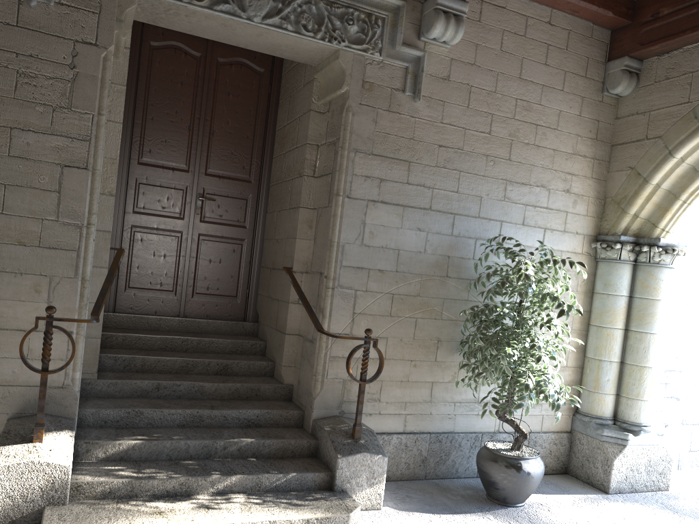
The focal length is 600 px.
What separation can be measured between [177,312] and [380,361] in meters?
1.75

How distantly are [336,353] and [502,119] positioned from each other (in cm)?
186

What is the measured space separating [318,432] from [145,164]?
7.31ft

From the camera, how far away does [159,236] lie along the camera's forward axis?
4.29 m

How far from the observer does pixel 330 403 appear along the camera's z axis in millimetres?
3603

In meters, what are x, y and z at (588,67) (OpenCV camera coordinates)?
(1.65, -1.54, 4.17)

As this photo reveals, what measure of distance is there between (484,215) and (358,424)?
1602mm

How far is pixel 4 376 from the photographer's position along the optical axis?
9.55 feet

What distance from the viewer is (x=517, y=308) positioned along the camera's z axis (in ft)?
11.8

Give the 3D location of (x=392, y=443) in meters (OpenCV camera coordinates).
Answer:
(0.27, 0.96, 3.77)

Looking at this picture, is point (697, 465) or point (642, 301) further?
point (697, 465)

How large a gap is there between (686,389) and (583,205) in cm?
179

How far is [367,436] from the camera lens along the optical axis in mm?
3406

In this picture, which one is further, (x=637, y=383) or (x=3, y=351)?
(x=637, y=383)

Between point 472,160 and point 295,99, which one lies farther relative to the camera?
point 295,99

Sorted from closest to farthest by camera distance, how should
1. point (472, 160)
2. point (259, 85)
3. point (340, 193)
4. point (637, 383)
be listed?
point (340, 193), point (472, 160), point (637, 383), point (259, 85)

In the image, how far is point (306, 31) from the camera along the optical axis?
11.0ft

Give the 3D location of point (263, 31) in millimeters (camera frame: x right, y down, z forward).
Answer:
(-469, -1420, 3311)

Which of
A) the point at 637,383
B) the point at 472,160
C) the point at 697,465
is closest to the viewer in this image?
the point at 472,160

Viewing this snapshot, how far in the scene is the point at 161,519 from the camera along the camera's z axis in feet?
8.67

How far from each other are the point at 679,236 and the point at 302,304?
306 centimetres

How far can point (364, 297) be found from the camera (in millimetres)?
3640

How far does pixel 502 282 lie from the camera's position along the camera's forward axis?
3.40 m
